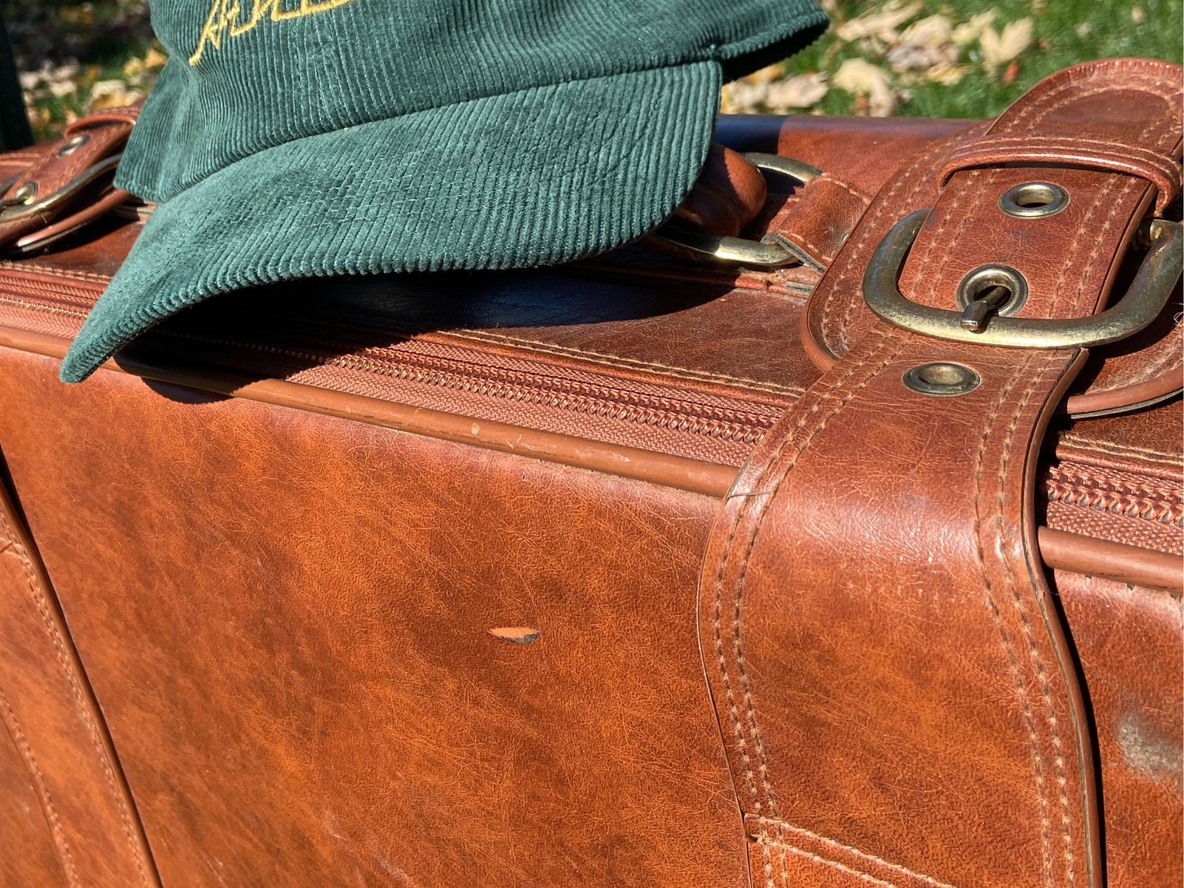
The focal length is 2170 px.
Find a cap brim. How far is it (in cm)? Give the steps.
Location: (423, 199)
Endpoints: (66, 354), (710, 120)
Apparent size = sqrt((710 - 66)^2 + (354 - 120)^2) = 685 px
Real size ≈ 17.5 cm
Distance from the camera = focal length * real size / apparent size = 2170 * 17.5 / 685 = 55.4 cm
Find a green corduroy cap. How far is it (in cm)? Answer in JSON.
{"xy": [433, 46], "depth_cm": 57.3}
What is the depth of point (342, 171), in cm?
55.8
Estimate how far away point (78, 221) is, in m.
0.675
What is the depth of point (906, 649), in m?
0.466
